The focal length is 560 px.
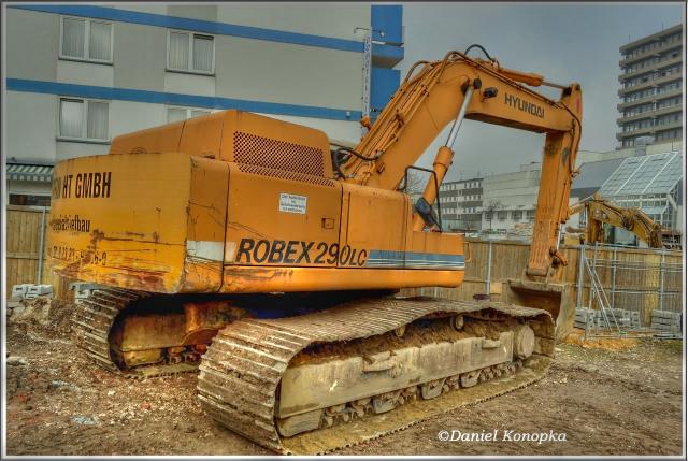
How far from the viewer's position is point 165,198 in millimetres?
4320

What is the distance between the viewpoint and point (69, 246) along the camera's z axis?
5156mm

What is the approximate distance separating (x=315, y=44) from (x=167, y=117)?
470 cm

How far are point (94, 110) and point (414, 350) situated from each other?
12.7 meters

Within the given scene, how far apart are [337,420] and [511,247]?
875cm

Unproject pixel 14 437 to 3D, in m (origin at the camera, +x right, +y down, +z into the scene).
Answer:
(-2.65, 1.67, 4.54)

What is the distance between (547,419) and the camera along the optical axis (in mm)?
5777

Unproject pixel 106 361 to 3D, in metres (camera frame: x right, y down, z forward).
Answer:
(-2.58, 1.42, 6.13)

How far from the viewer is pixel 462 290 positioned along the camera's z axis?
12.9 meters

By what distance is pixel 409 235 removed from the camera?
5.95 metres

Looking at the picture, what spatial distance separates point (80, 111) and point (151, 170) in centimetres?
1210

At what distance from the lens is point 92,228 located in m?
4.88

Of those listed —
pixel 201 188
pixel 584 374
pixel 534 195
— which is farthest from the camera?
pixel 534 195

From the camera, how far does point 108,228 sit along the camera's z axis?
4727 millimetres

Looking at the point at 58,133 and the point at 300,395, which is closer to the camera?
the point at 300,395

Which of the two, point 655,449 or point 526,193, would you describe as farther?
point 526,193

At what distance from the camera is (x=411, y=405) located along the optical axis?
5.76m

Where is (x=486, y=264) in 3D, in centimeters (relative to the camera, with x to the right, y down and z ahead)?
(325, 79, 1288)

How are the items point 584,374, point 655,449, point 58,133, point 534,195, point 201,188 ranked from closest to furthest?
point 201,188
point 655,449
point 584,374
point 58,133
point 534,195

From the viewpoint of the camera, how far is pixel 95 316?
6.34m

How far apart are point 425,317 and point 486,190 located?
66325 mm

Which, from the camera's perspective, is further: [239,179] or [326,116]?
[326,116]

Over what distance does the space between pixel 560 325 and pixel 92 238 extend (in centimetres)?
703
